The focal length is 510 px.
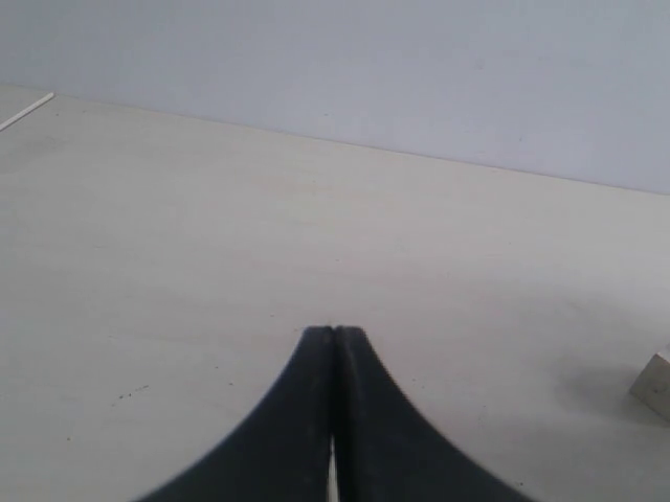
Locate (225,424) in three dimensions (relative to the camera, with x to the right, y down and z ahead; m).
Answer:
(-0.064, 0.117, 0.309)

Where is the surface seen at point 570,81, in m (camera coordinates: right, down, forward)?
(0.283, -0.175, 0.621)

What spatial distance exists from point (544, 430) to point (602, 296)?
0.188 metres

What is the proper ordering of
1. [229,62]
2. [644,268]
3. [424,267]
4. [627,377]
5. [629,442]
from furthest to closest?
[229,62] → [644,268] → [424,267] → [627,377] → [629,442]

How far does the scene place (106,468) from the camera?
27.7 cm

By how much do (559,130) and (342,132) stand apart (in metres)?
0.274

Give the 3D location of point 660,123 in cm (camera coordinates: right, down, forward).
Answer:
(40.5, -12.9, 64.4)

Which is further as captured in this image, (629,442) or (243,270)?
(243,270)

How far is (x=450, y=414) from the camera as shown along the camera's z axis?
341 mm

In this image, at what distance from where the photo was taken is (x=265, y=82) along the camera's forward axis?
0.640 meters

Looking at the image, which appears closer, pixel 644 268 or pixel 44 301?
pixel 44 301

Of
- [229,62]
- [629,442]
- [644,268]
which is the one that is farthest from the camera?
[229,62]

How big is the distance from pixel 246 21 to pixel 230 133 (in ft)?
0.437

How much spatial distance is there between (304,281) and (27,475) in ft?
0.741

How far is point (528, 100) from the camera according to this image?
636mm

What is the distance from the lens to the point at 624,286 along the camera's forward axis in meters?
0.500

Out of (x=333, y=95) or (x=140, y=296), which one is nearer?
(x=140, y=296)

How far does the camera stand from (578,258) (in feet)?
1.735

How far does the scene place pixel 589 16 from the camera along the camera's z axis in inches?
22.80

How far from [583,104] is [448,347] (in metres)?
0.407

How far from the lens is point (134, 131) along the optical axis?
2.011ft

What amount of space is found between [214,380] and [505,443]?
190 millimetres

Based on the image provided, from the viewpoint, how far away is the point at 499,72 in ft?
2.032
